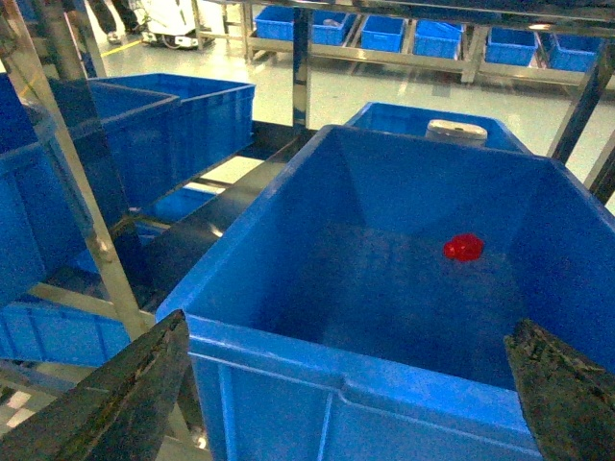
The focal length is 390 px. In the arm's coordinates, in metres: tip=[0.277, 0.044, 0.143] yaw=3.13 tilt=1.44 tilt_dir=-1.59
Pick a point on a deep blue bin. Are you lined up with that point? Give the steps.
Deep blue bin: at (346, 380)
Going straight down, the gripper lands: below the image
Offset right in the image ~ 0.010 m
Offset up in the image ~ 0.043 m
Image right, in the arm's axes = (cos(yaw), sin(yaw)) = (cos(3.13), sin(3.13)) = (-1.000, 0.012)
Image up, in the arm's axes = (-sin(yaw), cos(yaw)) = (-0.012, -1.000)
Move = offset right * image right + offset up * image up = 0.010 * (-1.000, 0.012) + 0.043 * (-0.012, -1.000) = (-0.011, -0.043) m
Target = tip + move = (0.277, 0.044) + (-0.011, -0.043) = (0.266, 0.001) m
Distance to move = sqrt((-0.011)**2 + (-0.043)**2) = 0.044 m
Lined up (within 0.02 m)? 0.044 >= 0.02, so no
